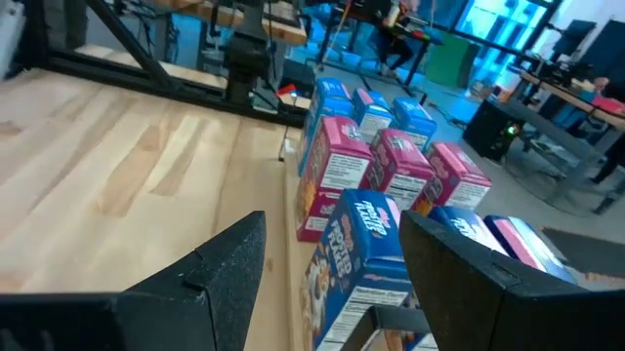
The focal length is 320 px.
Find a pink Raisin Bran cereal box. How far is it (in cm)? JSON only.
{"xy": [339, 159], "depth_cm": 29.2}
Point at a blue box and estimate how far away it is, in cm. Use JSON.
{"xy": [415, 122], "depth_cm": 42.7}
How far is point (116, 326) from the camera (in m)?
0.035
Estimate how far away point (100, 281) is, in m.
0.295
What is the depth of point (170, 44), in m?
1.562
